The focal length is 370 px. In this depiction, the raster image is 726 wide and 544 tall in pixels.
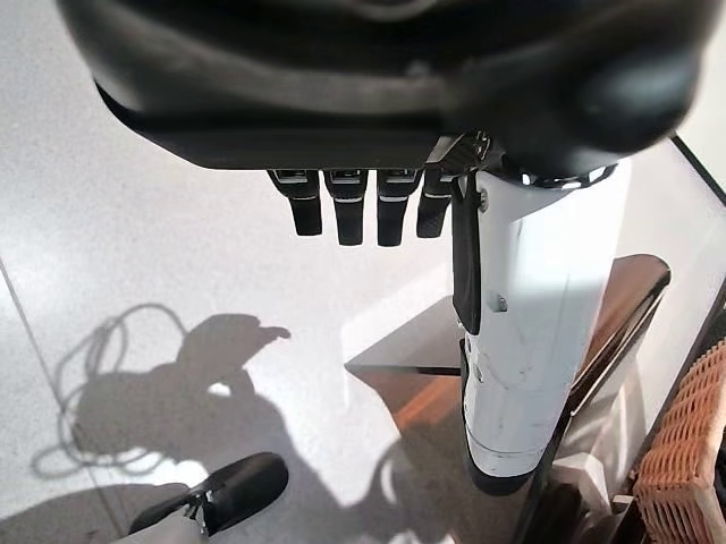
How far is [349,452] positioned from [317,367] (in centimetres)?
13.1

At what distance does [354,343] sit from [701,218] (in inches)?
65.28

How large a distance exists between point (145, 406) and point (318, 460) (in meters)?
0.236

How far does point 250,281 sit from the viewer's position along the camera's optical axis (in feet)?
1.867

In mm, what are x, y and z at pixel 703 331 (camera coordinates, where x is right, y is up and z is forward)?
(1073, -211, 1190)

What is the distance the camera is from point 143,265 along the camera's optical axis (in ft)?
1.686

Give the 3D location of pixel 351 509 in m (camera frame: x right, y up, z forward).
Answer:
(-0.032, -0.337, 0.509)

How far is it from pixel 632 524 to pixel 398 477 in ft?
0.994

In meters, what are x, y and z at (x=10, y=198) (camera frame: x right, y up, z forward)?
(-0.478, 0.090, 0.479)

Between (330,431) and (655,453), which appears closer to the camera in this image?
(655,453)

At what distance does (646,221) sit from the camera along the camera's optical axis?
1260 millimetres

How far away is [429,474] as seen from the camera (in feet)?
1.877

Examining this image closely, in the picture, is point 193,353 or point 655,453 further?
point 193,353

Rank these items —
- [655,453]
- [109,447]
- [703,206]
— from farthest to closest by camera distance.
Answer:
[703,206] → [109,447] → [655,453]

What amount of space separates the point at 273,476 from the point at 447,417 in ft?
0.968

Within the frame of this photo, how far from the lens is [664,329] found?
1097 millimetres

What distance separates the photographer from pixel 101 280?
48.7cm

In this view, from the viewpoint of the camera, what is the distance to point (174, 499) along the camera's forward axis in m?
0.426

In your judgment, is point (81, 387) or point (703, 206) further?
point (703, 206)

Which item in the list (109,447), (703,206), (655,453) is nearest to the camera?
(655,453)

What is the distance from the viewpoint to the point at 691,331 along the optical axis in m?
1.165

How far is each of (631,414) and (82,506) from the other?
1017mm

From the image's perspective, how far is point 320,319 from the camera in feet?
1.956
